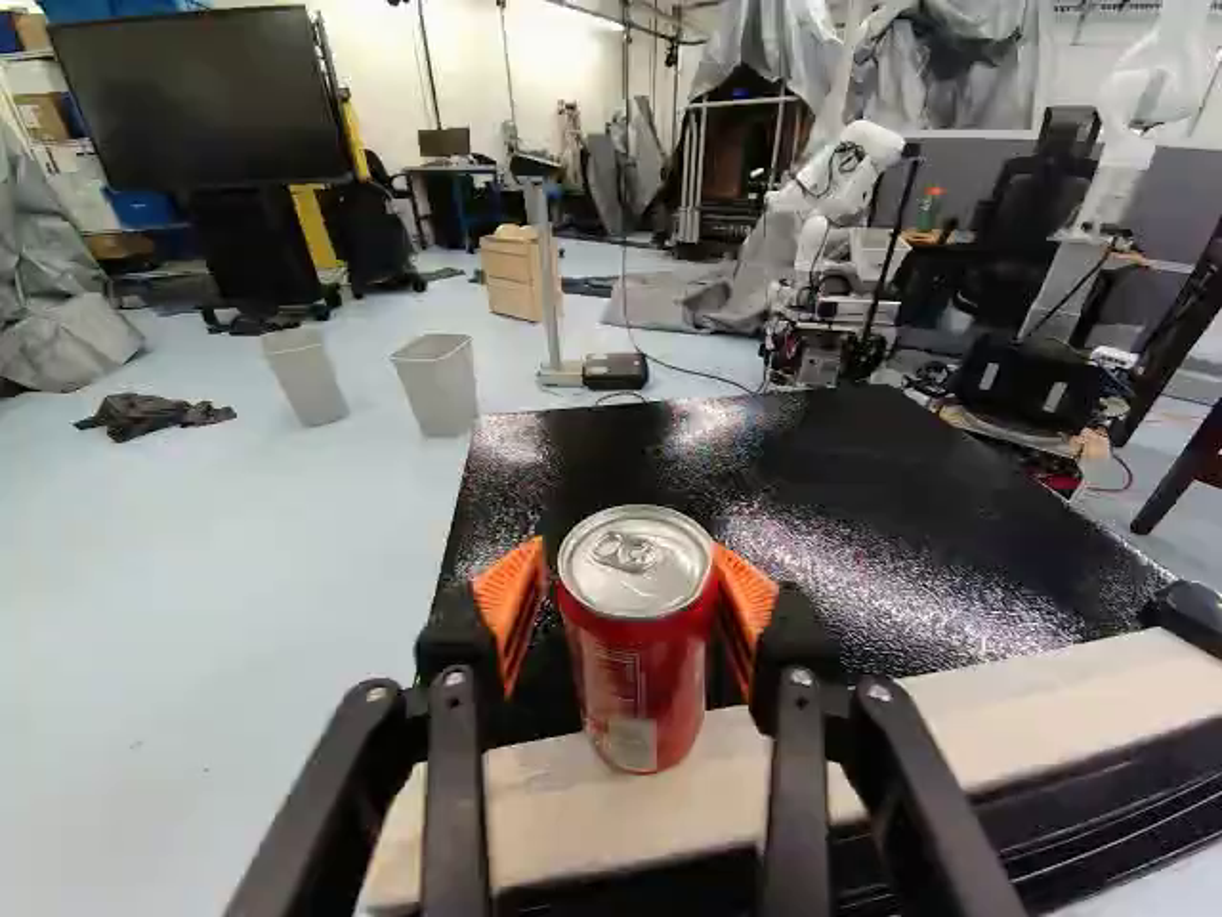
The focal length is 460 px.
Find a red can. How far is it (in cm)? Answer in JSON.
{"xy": [634, 564], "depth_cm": 16.0}
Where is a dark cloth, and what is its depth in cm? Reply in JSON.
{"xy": [128, 415], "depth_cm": 205.1}
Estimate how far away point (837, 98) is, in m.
2.82
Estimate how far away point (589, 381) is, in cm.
247.9
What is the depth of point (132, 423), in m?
2.06
